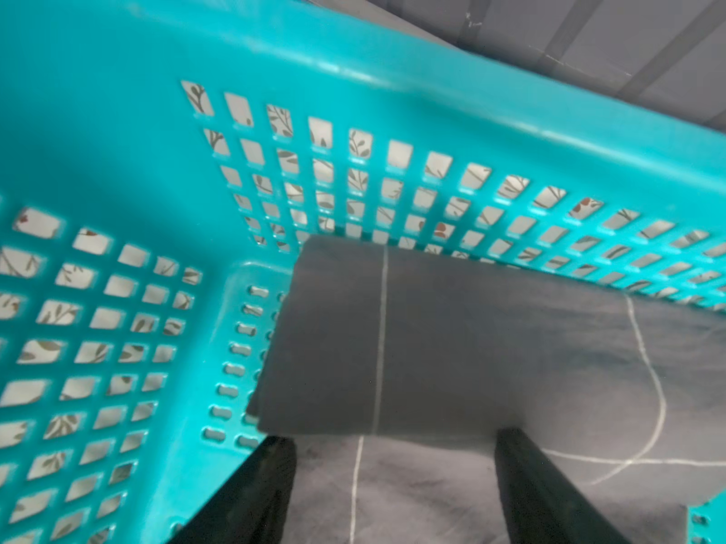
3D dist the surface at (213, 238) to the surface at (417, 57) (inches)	4
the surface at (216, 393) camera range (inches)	6
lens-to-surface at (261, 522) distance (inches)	3
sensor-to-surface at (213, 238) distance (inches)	5
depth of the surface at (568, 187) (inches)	3
